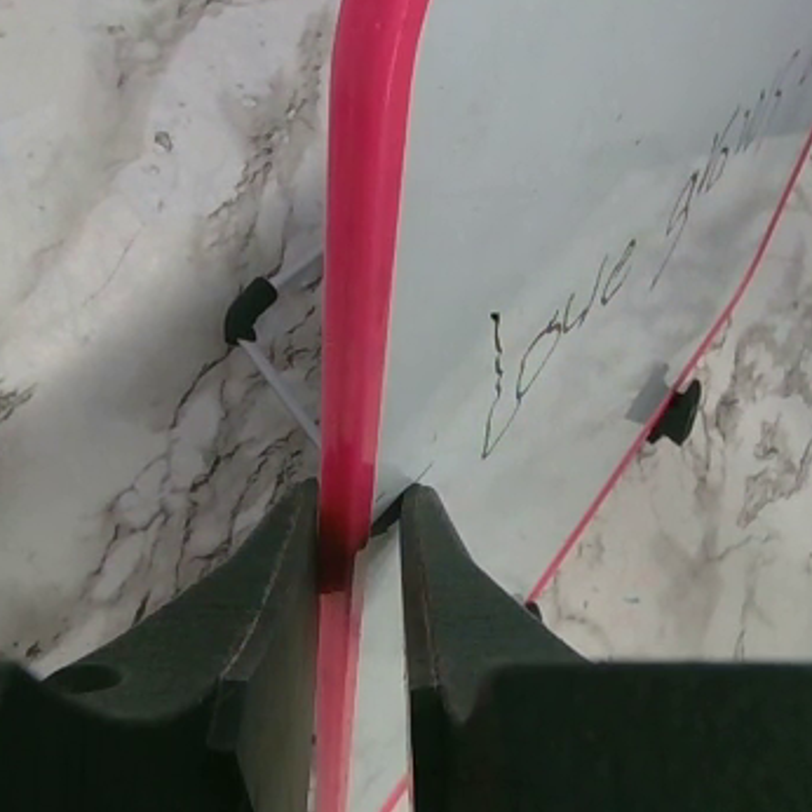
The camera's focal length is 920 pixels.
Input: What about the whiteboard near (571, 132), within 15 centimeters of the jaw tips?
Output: Yes
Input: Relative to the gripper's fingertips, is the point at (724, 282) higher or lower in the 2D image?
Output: Higher
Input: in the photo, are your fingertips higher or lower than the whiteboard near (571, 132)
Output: Lower
